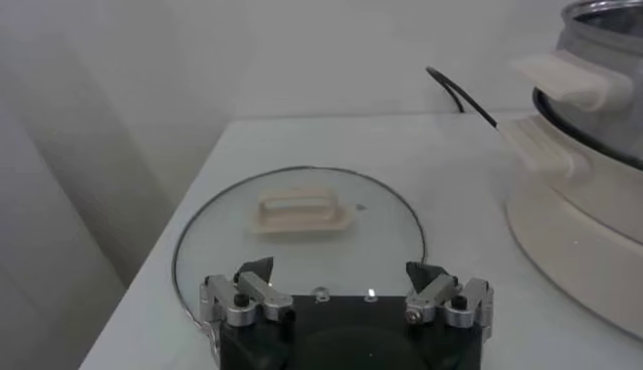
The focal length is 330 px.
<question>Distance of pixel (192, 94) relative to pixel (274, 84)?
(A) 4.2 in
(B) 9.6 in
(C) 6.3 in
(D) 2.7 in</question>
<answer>C</answer>
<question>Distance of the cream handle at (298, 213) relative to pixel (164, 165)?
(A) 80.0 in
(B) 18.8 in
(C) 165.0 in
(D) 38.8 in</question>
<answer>B</answer>
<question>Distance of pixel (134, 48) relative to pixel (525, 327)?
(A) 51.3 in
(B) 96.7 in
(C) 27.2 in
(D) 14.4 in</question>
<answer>C</answer>
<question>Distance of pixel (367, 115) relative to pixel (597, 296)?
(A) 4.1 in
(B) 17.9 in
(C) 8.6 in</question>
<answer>B</answer>
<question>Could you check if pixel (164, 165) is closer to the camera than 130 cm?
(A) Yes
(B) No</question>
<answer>A</answer>
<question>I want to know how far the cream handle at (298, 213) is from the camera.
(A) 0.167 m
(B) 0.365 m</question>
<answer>B</answer>
